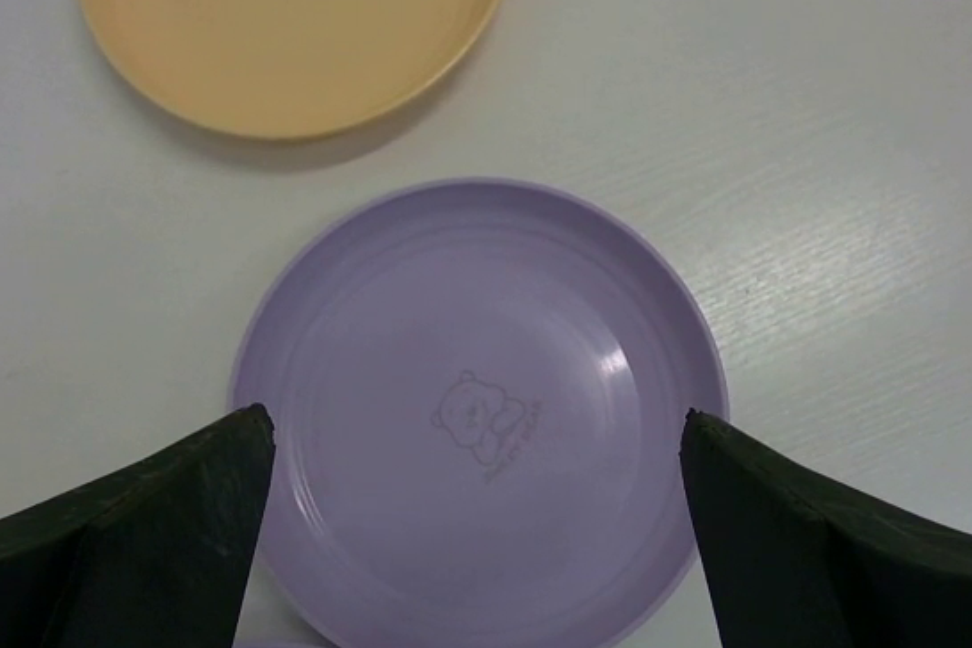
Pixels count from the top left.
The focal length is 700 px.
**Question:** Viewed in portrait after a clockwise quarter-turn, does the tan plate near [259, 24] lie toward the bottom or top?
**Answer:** top

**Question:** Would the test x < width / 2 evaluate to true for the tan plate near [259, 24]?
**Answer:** yes

